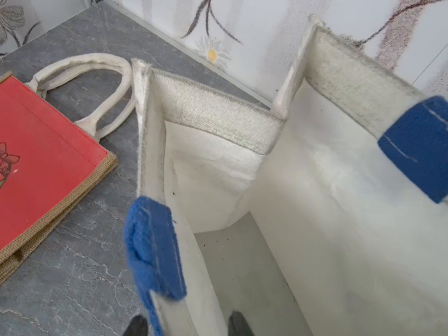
Check whether the distance from the camera to the blue handle at [152, 244] exceeds 6 cm. True or false?
=> true
Looking at this photo, what's the depth of the spot at pixel [443, 150]? Use a full sentence.
=> The camera's distance to the spot at pixel [443, 150] comes out to 14.2 cm.
What is the direct line distance between the blue handle at [152, 244] and the spot at pixel [384, 226]? Answer in a sentence.
=> A straight line from the blue handle at [152, 244] to the spot at pixel [384, 226] would be 15.8 cm long.
How far is the spot at pixel [153, 106] from me, looking through this camera? Answer in a sentence.
=> The spot at pixel [153, 106] is at a depth of 13.0 cm.
Between the spot at pixel [206, 101] and the spot at pixel [443, 150], what's the distance? Answer in a sentence.
=> The estimated distance from the spot at pixel [443, 150] to the spot at pixel [206, 101] is 11.2 cm.
From this vantage point, how far off is the spot at pixel [422, 211]? Answer in a sentence.
=> From the lens, the spot at pixel [422, 211] is about 16.3 cm away.
the spot at pixel [206, 101] or the spot at pixel [243, 158] nearer to camera
Answer in a sentence.
=> The nearer to the camera, of the spot at pixel [206, 101] and the spot at pixel [243, 158], is the spot at pixel [206, 101].
Tell me how far it is between the spot at pixel [243, 158] and the spot at pixel [153, 106]. Answer in a sentence.
=> distance from the spot at pixel [243, 158] to the spot at pixel [153, 106] is roughly 5.8 cm
